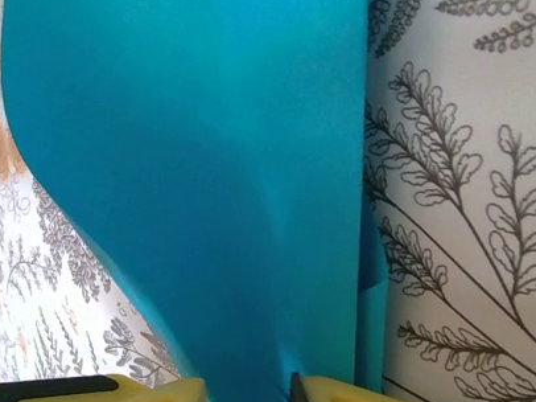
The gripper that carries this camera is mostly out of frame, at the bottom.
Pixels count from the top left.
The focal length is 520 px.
Input: To grab the creased bright cyan-blue paper sheet at pixel (184, 35), do I steer left or right?
Output: left
Input: Looking at this wrist-camera photo, should the end effector go up or down to be pointed right at the creased bright cyan-blue paper sheet at pixel (184, 35)?
Output: up
Input: How far is it, along the gripper's heading, from the fingertips to the creased bright cyan-blue paper sheet at pixel (184, 35)?
Output: 0.035 meters
